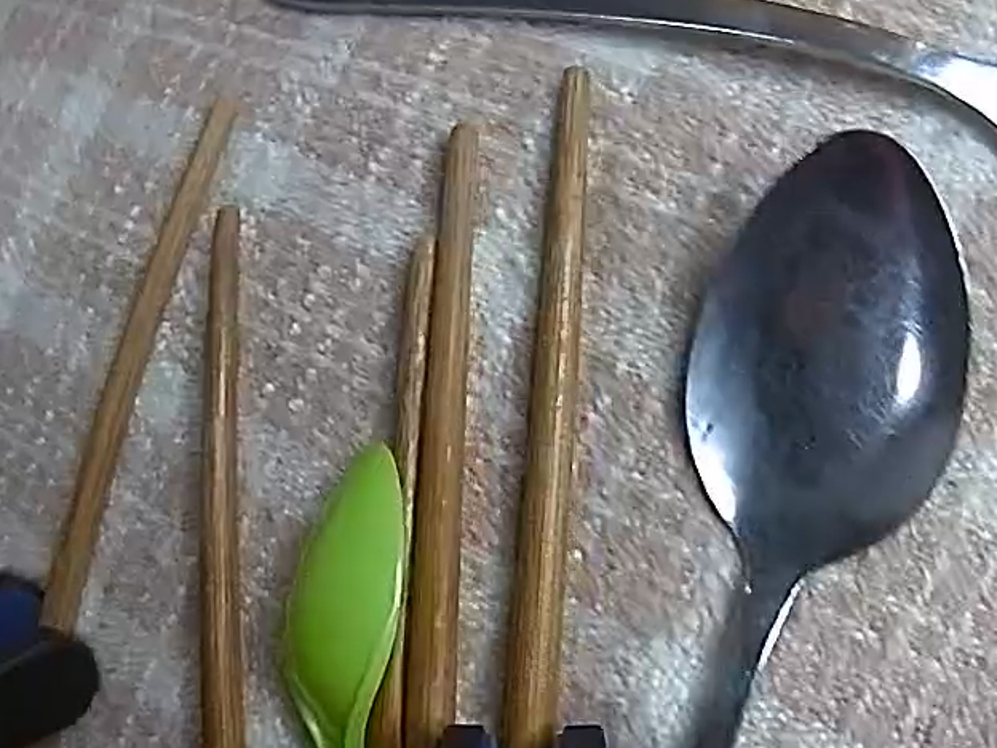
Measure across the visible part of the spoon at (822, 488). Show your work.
True span ≈ 2.7 cm
Edge pixels: (700, 477), (926, 498)
Span in the image = √((926 − 700)² + (498 − 477)²) = 227 px
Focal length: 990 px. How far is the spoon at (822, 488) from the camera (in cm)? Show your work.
Depth = focal length × true span ÷ span in the image = 990 × 2.7 ÷ 227 = 11.8 cm
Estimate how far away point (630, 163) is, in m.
0.127
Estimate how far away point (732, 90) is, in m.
0.122
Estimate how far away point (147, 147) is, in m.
0.156
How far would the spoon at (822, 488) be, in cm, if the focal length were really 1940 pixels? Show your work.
Depth = focal length × true span ÷ span in the image = 1940 × 2.7 ÷ 227 = 23.1 cm
